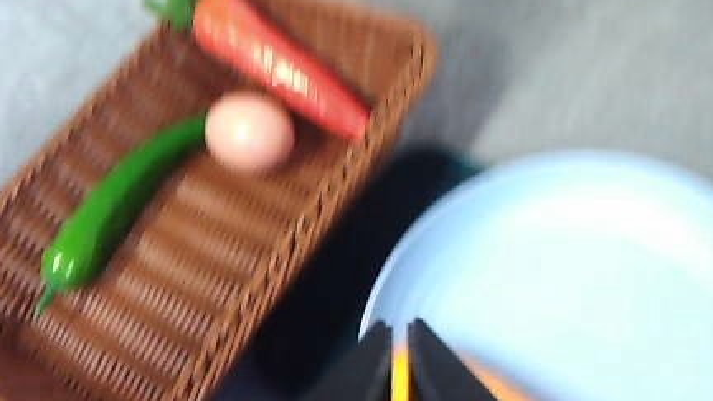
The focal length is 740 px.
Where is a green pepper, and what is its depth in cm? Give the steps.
Location: (94, 230)
Endpoints: (36, 304), (184, 119)
Size in pixels = sqrt((184 - 36)^2 + (304 - 119)^2) = 237 px
Physical size ≈ 13.7 cm
Distance from the camera = focal length * physical size / size in pixels = 740 * 13.7 / 237 = 42.8 cm
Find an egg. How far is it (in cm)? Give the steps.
Location: (248, 131)
Endpoints: (205, 132), (294, 132)
Size in pixels = 294 - 205 = 89 px
Physical size ≈ 5.2 cm
Distance from the camera = focal length * physical size / size in pixels = 740 * 5.2 / 89 = 43.2 cm
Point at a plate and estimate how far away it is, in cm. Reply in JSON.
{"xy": [601, 276], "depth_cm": 36.8}
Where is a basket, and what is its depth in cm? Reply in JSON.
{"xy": [83, 388], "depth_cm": 39.8}
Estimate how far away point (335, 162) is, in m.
0.449
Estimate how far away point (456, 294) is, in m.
0.382
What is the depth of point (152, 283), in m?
0.428
